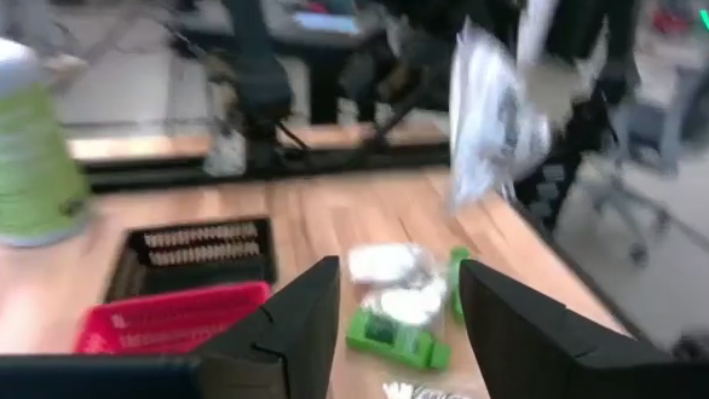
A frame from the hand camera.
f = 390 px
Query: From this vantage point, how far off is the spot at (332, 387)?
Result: The spot at (332, 387) sits about 335 millimeters away.
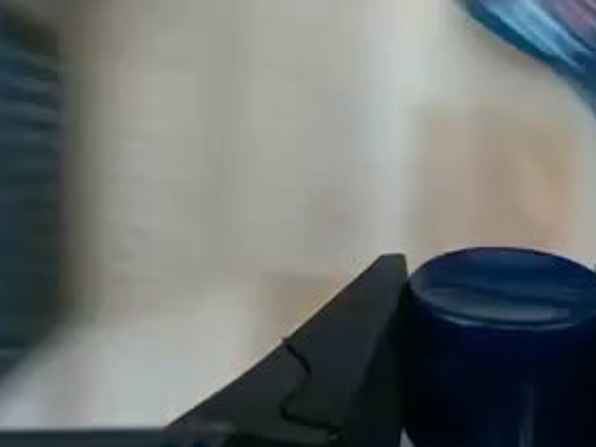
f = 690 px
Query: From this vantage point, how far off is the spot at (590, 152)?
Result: The spot at (590, 152) sits about 172 millimeters away.
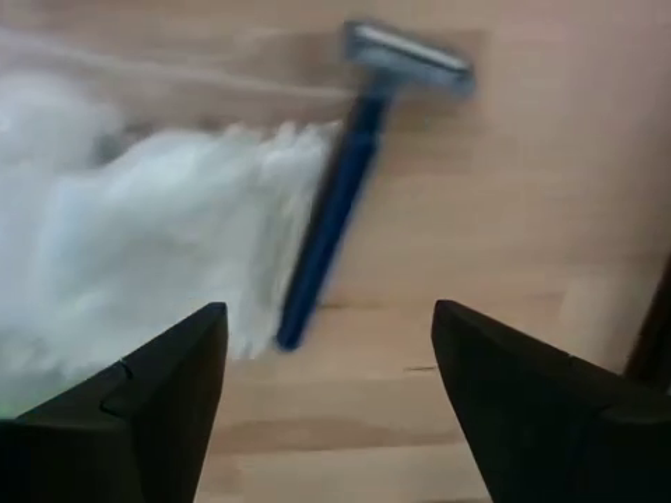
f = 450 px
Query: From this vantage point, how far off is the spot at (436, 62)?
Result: The spot at (436, 62) sits about 135 millimeters away.
